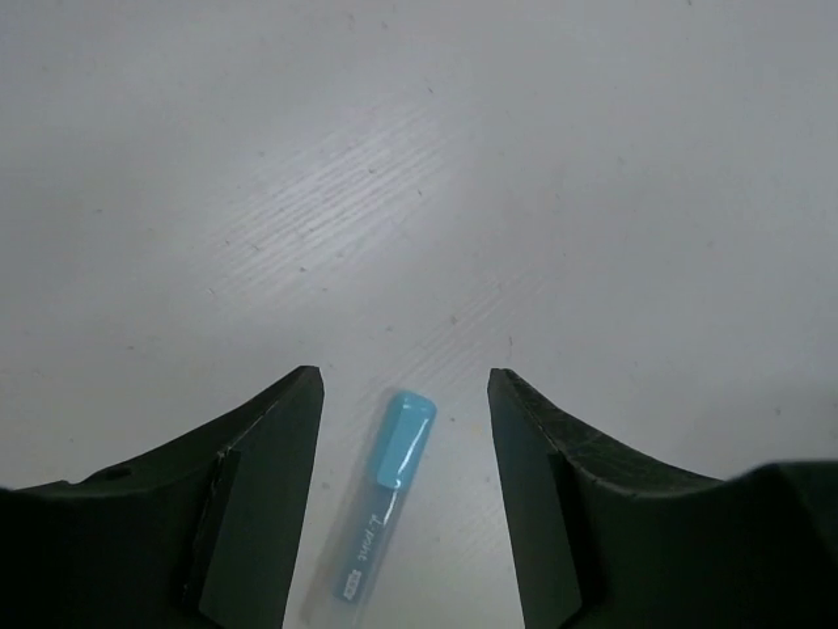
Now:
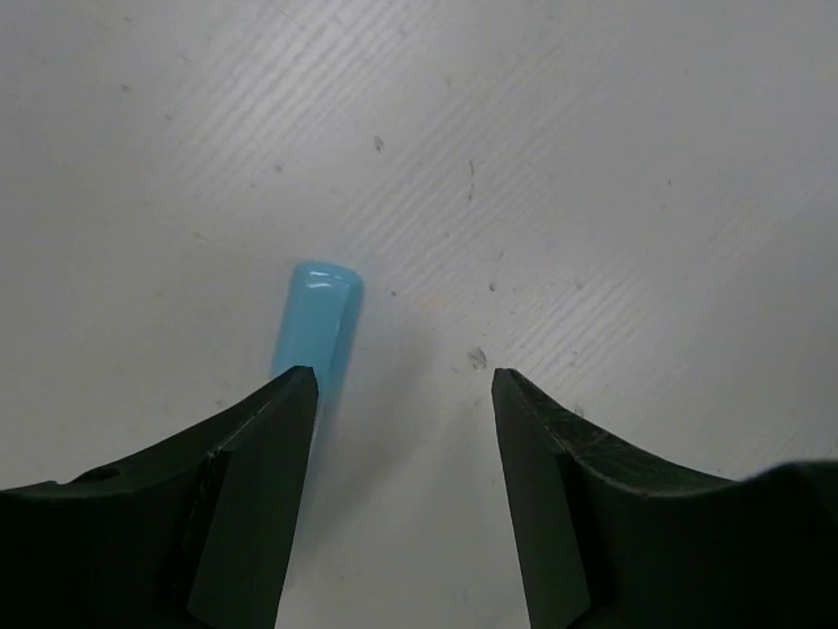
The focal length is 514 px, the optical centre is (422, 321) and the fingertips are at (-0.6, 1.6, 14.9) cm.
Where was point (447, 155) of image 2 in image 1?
[495, 331]
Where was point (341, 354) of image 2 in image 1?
[414, 459]
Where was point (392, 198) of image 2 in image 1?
[458, 355]
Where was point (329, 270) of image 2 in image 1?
[414, 398]
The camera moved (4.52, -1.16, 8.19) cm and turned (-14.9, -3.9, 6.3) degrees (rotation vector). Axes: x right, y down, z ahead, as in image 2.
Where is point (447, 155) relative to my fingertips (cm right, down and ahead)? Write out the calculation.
Same point in image 1: (495, 331)
Lens distortion: small
Corrected for the turn = (495, 331) rotated by (14.9, 3.9, -6.3) degrees = (527, 184)
Parallax in x = 527 − 447 = 80 px
Pixels from centre = 527 − 422 = 105 px
Depth = (focal length × move right − pixels from centre × move ahead) ÷ parallax = (514 × 4.52 − 105 × 8.19) ÷ 80 = (2323.28 − 859.95) ÷ 80 = 1463.33 ÷ 80 = 18.3 cm
Right of the camera = (x − centre x) × depth ÷ focal length = (447 − 422) × 18.3 ÷ 514 = 0.9 cm
Down from the camera = (y − centre y) × depth ÷ focal length = (155 − 321) × 18.3 ÷ 514 = -5.9 cm
From the fingertips = (right, down, depth) − fingertips = (0.9, -5.9, 18.3) − (-0.6, 1.6, 14.9) = (1.5, -7.5, 3.4) cm
If I closed now, would that point be between the fingertips? no
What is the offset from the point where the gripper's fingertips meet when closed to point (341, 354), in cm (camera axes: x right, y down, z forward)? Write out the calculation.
Same point in image 1: (414, 459)
Lens distortion: small
Corrected for the turn = (414, 459) rotated by (14.9, 3.9, -6.3) degrees = (456, 321)
Parallax in x = 456 − 341 = 115 px
Pixels from centre = 456 − 422 = 34 px
Depth = (focal length × move right − pixels from centre × move ahead) ÷ parallax = (514 × 4.52 − 34 × 8.19) ÷ 115 = (2323.28 − 278.46) ÷ 115 = 2044.82 ÷ 115 = 17.8 cm
Right of the camera = (x − centre x) × depth ÷ focal length = (341 − 422) × 17.8 ÷ 514 = -2.8 cm
Down from the camera = (y − centre y) × depth ÷ focal length = (354 − 321) × 17.8 ÷ 514 = 1.1 cm
From the fingertips = (right, down, depth) − fingertips = (-2.8, 1.1, 17.8) − (-0.6, 1.6, 14.9) = (-2.2, -0.5, 2.9) cm
If I closed now, would that point be between the fingertips? no
